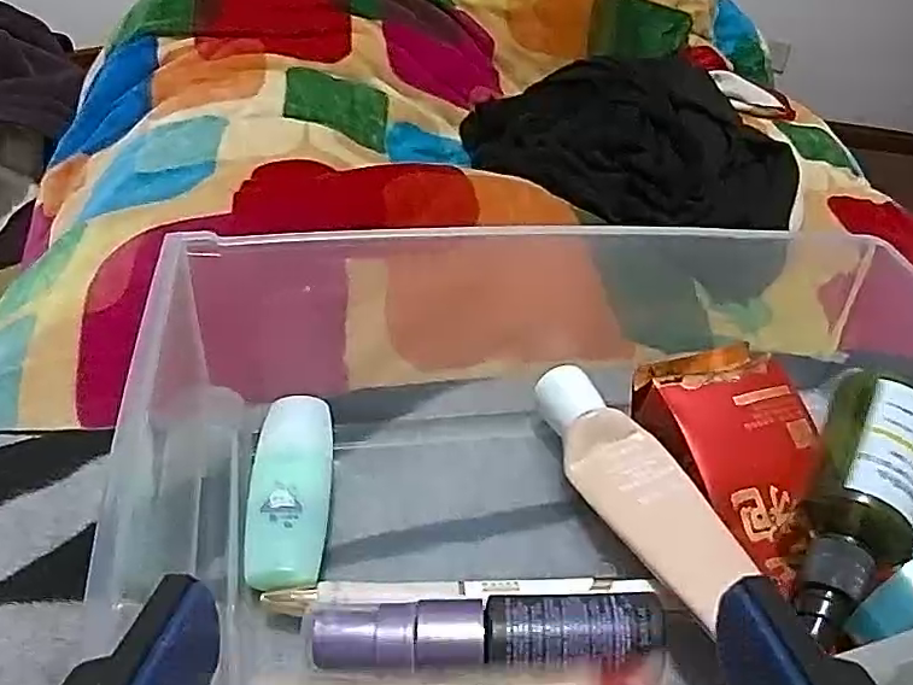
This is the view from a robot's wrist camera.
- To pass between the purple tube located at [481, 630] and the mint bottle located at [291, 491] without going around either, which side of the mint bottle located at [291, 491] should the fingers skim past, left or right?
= right
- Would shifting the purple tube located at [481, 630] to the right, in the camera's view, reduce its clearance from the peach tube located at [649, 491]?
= yes
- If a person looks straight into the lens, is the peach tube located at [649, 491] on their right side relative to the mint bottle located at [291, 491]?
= no
